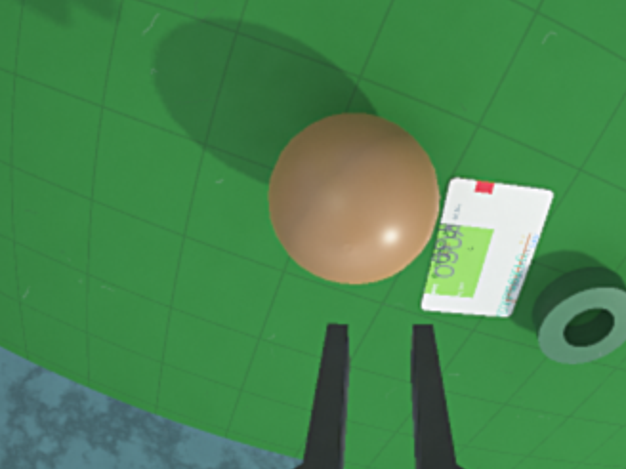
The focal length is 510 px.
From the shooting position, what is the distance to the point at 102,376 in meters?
0.370

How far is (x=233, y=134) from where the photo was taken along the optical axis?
9.50 inches

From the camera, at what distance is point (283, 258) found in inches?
10.99

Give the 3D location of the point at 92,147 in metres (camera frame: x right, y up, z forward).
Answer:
(-0.120, 0.044, 0.256)

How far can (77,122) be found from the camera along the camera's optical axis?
0.249 m

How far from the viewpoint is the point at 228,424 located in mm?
380

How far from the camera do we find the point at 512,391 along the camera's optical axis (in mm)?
322

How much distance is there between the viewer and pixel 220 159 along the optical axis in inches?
9.83

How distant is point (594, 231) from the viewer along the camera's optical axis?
24.4cm
